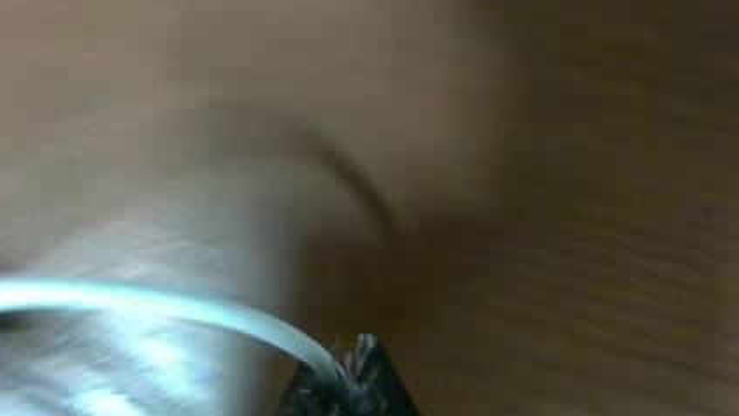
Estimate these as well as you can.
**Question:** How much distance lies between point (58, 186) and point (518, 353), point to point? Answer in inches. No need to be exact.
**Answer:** ~4 in.

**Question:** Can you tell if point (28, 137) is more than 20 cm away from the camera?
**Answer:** No.

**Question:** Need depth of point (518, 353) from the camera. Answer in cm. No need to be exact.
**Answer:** ~11 cm.

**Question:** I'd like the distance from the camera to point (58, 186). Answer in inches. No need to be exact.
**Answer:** ~4 in.

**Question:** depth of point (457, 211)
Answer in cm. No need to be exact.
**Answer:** ~11 cm.

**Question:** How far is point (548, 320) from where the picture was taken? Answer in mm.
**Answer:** ~112 mm.

